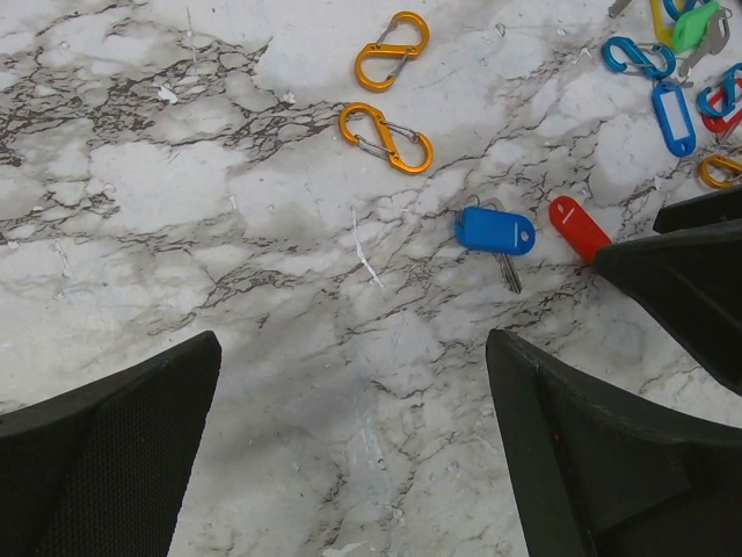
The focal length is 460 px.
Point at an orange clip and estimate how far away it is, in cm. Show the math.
Position in the image: (387, 150)
Edges: (341, 114), (431, 163)
Size in the image = sqrt((431 - 341)^2 + (163 - 114)^2) = 102 px
True size: about 5.1 cm
Distance from the camera = focal length * true size / size in the image = 460 * 5.1 / 102 = 23.0 cm
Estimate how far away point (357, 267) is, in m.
0.222
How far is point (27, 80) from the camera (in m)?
0.193
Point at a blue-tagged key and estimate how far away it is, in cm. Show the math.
Position in the image: (482, 229)
Edges: (492, 251), (498, 211)
Size in the image = sqrt((498 - 492)^2 + (251 - 211)^2) = 40 px
True size: about 2.2 cm
Distance from the camera = focal length * true size / size in the image = 460 * 2.2 / 40 = 25.3 cm
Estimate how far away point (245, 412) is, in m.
0.202
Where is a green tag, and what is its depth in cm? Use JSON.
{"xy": [689, 31], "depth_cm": 28.4}
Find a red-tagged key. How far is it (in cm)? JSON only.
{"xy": [581, 231], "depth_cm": 25.2}
